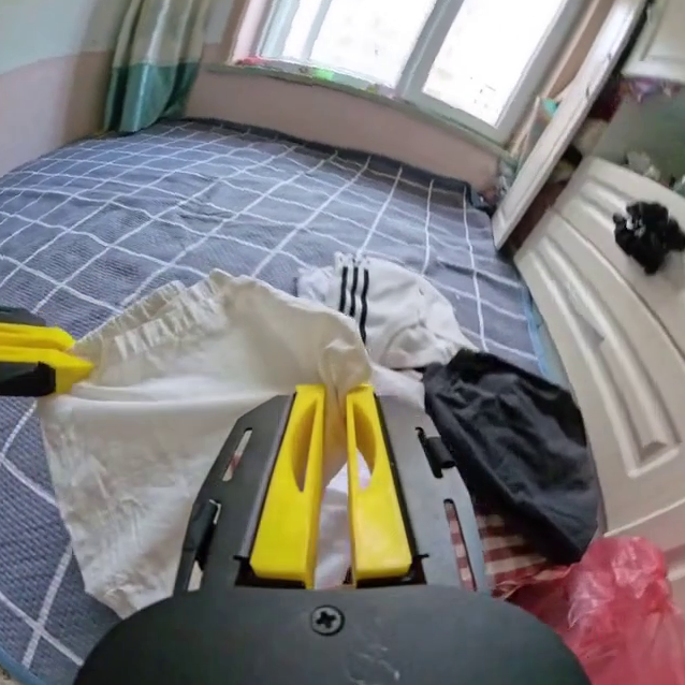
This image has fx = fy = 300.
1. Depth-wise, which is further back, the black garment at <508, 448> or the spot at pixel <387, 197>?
The spot at pixel <387, 197> is further.
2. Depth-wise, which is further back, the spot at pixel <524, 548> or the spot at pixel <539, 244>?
The spot at pixel <539, 244> is further.
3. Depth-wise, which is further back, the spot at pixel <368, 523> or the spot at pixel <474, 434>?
The spot at pixel <474, 434> is further.
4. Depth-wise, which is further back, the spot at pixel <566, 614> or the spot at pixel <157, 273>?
The spot at pixel <157, 273> is further.
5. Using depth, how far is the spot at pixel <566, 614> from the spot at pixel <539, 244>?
About 39.2 inches, straight-line.
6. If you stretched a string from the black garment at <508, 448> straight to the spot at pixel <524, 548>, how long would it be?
Close to 4.5 inches.
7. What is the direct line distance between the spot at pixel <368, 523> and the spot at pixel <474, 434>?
Around 10.7 inches, point to point.
